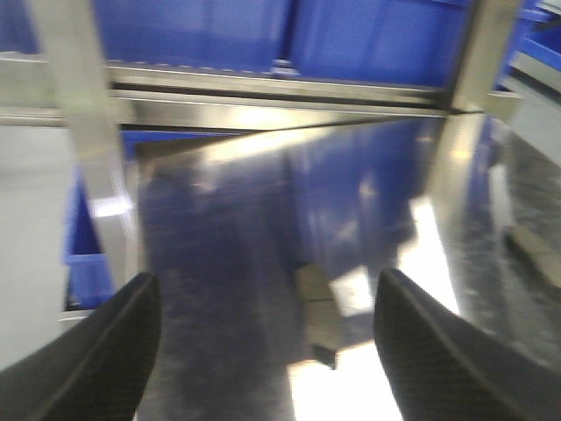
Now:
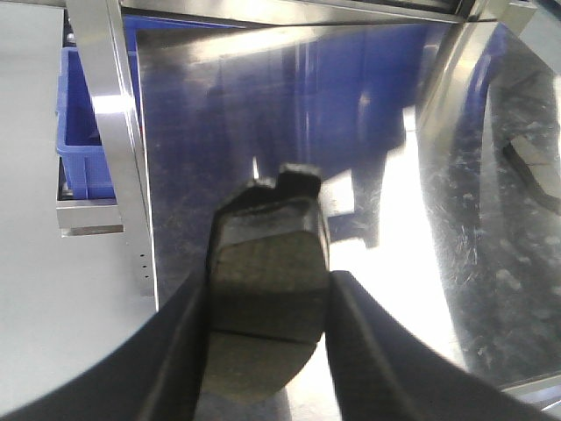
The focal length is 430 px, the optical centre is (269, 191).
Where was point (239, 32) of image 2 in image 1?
[232, 138]
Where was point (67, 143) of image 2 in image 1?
[74, 253]
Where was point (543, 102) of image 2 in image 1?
[540, 188]
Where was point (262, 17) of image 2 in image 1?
[252, 124]
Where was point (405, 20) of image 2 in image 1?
[391, 118]
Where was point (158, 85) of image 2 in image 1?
[149, 194]
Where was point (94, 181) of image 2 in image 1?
[101, 289]
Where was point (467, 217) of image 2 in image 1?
[472, 316]
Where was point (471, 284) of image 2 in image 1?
hidden
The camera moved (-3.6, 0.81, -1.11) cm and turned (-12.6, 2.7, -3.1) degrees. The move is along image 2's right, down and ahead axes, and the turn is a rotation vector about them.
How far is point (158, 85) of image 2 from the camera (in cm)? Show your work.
Same point in image 1: (149, 194)
Lens distortion: small
Without the rotation = (149, 194) rotated by (12.6, -2.7, 3.1) degrees = (126, 90)
Parallax in x = 126 − 158 = -32 px
Pixels from centre = 126 − 269 = -143 px
Depth = (focal length × move right − pixels from centre × move ahead) / parallax = (430 × (-3.6) − (-143) × (-1.11)) / (-32) = (-1548 − 158.73) / (-32) = -1706.73 / (-32) = 53.3 cm
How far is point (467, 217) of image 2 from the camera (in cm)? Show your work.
Same point in image 1: (472, 316)
Lens distortion: small
Without the rotation = (472, 316) rotated by (12.6, -2.7, 3.1) degrees = (436, 226)
Parallax in x = 436 − 467 = -31 px
Pixels from centre = 436 − 269 = 167 px
Depth = (focal length × move right − pixels from centre × move ahead) / parallax = (430 × (-3.6) − 167 × (-1.11)) / (-31) = (-1548 − (-185.37)) / (-31) = -1362.63 / (-31) = 44.0 cm
